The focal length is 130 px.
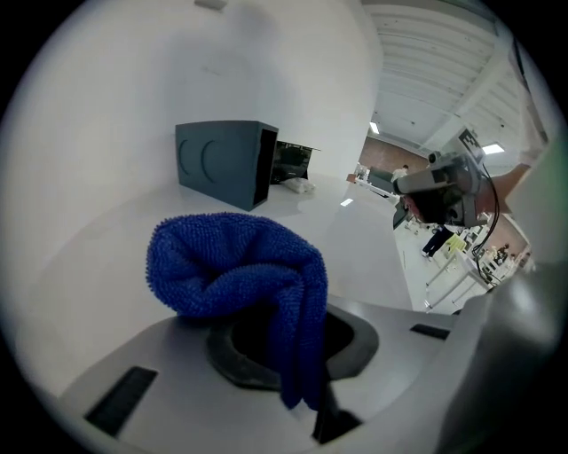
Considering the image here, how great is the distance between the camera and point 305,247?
0.074 meters

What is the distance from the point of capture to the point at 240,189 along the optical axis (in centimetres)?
22.6

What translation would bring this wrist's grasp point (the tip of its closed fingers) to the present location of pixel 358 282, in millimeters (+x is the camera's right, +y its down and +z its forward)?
(90, 23, 47)

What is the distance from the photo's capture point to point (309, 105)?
20.63 inches

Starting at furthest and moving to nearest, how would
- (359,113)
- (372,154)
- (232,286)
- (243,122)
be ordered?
(372,154)
(359,113)
(243,122)
(232,286)

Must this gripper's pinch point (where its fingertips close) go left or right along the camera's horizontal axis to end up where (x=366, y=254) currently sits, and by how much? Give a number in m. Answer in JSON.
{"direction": "right", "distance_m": 0.133}

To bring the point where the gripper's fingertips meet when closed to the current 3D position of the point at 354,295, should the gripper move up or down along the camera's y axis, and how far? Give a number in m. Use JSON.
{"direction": "down", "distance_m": 0.032}

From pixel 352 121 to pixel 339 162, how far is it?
1.331 ft

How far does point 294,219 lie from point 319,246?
0.254 feet

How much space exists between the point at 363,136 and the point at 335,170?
0.780 meters

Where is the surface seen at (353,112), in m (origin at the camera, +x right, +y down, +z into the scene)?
(0.592, -0.972, 0.865)

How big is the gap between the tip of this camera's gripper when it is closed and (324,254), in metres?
0.094

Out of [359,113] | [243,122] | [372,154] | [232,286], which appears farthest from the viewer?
[372,154]

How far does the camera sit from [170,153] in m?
0.260

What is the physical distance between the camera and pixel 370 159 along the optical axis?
4219mm

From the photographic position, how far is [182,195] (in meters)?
0.253

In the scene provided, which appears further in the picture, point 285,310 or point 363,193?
point 363,193

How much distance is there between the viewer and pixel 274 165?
38.2 cm

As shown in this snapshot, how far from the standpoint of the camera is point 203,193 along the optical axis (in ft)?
0.892

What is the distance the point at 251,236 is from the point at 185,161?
322 mm

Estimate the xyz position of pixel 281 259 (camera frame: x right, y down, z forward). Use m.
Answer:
(-0.001, 0.019, 0.071)

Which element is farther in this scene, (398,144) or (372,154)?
(372,154)

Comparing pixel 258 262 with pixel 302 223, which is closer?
pixel 258 262

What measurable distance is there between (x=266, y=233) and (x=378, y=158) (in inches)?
230.17

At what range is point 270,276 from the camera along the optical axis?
0.066m

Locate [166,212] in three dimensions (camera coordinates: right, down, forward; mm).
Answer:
(-215, -24, 198)

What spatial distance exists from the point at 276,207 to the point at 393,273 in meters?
0.252
